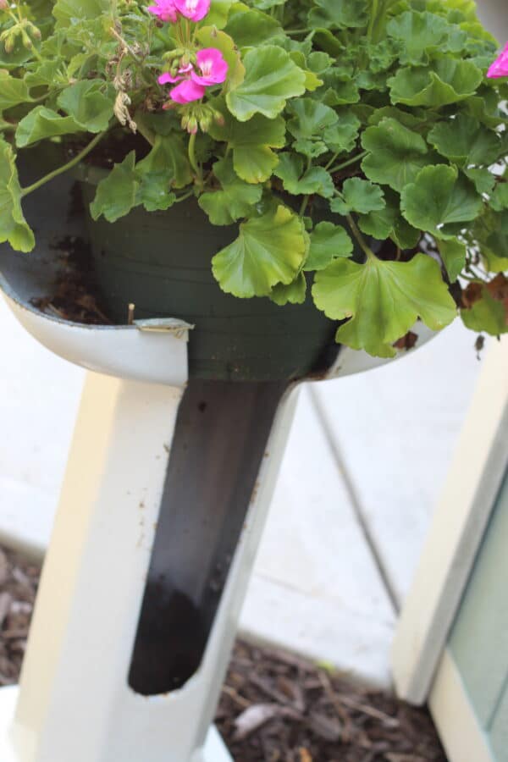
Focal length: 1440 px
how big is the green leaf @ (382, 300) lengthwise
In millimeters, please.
Approximately 99 millimetres.

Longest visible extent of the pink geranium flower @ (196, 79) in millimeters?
Approximately 44 millimetres.

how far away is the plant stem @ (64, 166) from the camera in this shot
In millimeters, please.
Approximately 1064 millimetres.

